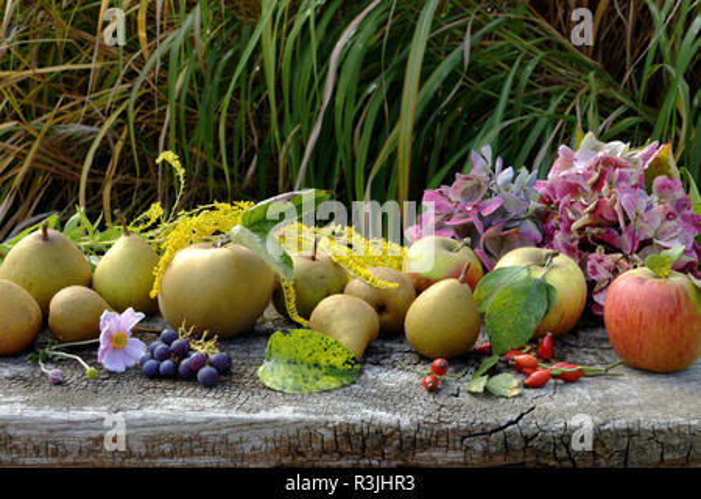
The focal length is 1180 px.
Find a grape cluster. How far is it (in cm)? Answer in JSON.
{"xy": [183, 360], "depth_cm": 87.0}
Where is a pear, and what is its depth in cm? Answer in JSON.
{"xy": [215, 289], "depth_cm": 91.8}
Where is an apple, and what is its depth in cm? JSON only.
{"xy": [561, 284], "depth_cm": 94.2}
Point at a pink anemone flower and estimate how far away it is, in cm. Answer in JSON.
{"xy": [119, 340], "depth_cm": 88.3}
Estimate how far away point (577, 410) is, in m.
0.811
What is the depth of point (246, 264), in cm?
92.7
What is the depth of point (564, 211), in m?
1.035
